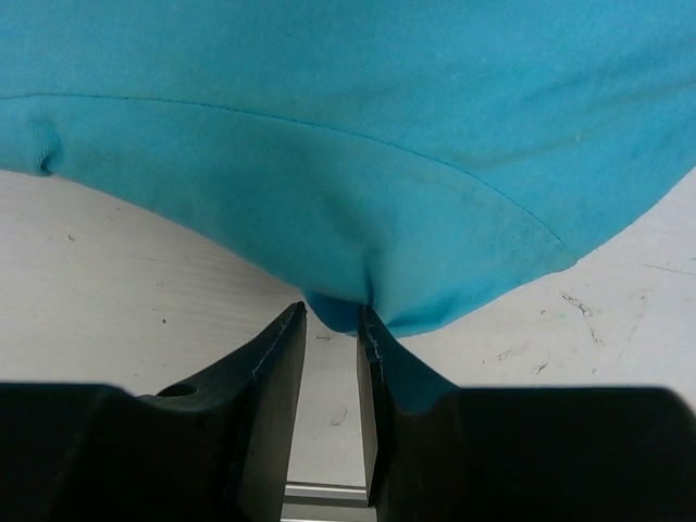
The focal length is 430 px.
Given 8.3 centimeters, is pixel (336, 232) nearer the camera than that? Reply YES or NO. NO
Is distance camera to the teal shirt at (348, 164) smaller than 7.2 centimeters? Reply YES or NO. NO
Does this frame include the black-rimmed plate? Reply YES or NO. NO
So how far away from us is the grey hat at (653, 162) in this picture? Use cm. not visible
